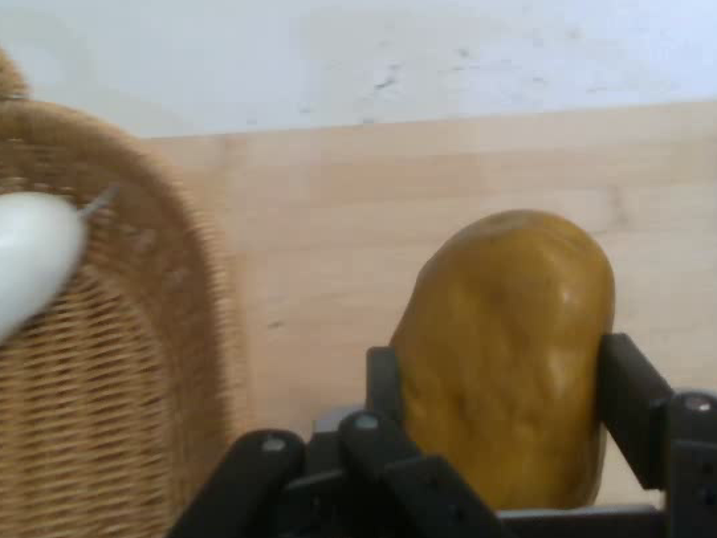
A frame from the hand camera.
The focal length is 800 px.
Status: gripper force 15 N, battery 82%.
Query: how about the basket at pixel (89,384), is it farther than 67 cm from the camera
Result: nope
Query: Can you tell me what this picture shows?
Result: A black gripper holds a lumpy brown, potato-like object above a light wooden surface, next to a wicker basket with a smooth white item inside.
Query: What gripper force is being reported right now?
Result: The reported gripper force is 15 N.
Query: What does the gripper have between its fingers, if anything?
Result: A lumpy brown potato-like object
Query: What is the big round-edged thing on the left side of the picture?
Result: It's a brown woven wicker basket.
